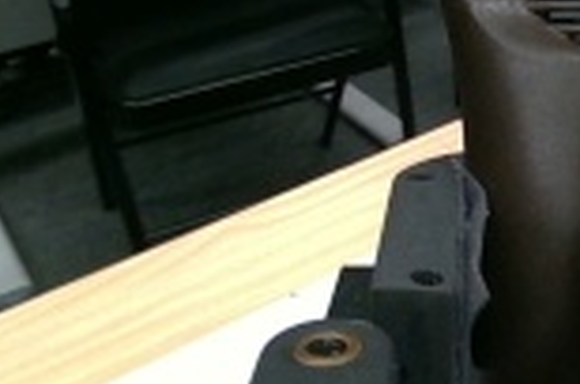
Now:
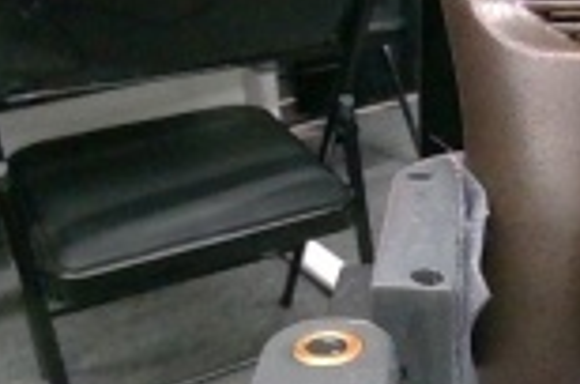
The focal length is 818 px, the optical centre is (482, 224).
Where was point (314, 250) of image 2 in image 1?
[351, 93]
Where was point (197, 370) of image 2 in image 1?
[246, 204]
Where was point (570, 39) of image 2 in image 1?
moved
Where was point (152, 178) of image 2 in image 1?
[201, 16]
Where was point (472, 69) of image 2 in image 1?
on the gripper
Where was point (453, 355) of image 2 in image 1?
on the gripper
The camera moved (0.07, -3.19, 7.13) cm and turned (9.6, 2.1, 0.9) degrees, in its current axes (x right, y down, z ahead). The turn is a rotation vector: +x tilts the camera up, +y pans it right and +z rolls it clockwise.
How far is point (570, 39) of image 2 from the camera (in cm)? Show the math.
Match in image 1: it moved, so can't triangulate
Depth by eye ≈ 10.0 cm
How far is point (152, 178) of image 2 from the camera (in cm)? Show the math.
Match in image 1: (201, 16)
Lens distortion: small
With the camera's turn undone = (201, 16) rotated by (-9.6, -2.1, -0.9) degrees = (173, 160)
Parallax in x = 173 − 152 = 21 px
Pixels from centre = 173 − 482 = -309 px
Depth = (focal length × move right − pixels from centre × move ahead) ÷ parallax = (818 × 0.07 − (-309) × 7.13) ÷ 21 = (57.26 − (-2203.17)) ÷ 21 = 2260.43 ÷ 21 = 107.6 cm
